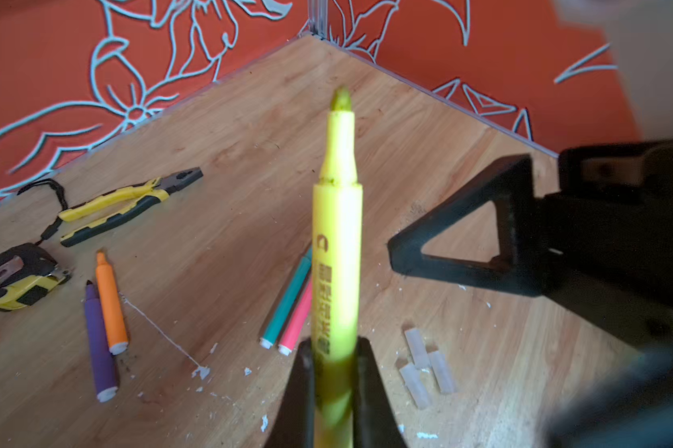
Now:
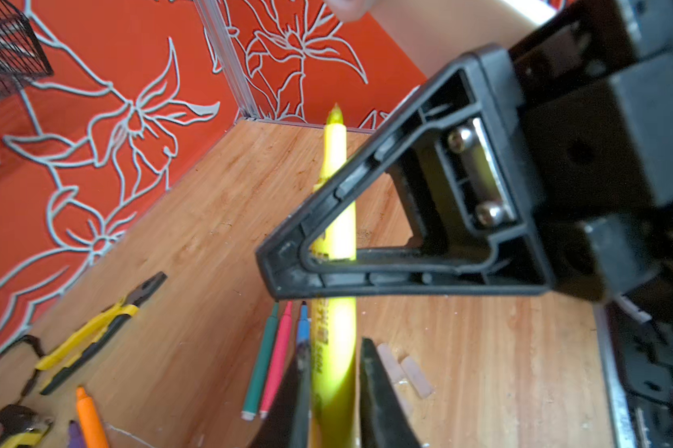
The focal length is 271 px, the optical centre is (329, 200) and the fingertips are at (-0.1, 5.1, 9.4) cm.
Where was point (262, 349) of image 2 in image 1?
[291, 284]
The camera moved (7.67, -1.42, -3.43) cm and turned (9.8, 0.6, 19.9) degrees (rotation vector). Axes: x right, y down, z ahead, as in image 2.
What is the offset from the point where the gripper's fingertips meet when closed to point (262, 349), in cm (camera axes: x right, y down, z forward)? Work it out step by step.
Match in image 1: (291, 284)
Lens distortion: small
With the camera's turn undone = (291, 284) rotated by (-9.8, -0.6, -19.9) degrees = (327, 347)
Parallax in x = 327 − 262 = 65 px
Pixels from centre = 327 − 329 = -2 px
Depth = (focal length × move right − pixels from centre × move ahead) ÷ parallax = (271 × 7.67 − (-2) × (-3.43)) ÷ 65 = (2078.57 − 6.86) ÷ 65 = 2071.71 ÷ 65 = 31.9 cm
Right of the camera ≈ -7.9 cm
Down from the camera ≈ 16.5 cm
Offset = (right, down, depth) − fingertips = (-7.9, 16.5, 31.9) − (-0.1, 5.1, 9.4) = (-7.8, 11.4, 22.5) cm
Would the fingertips close on that exact spot? no
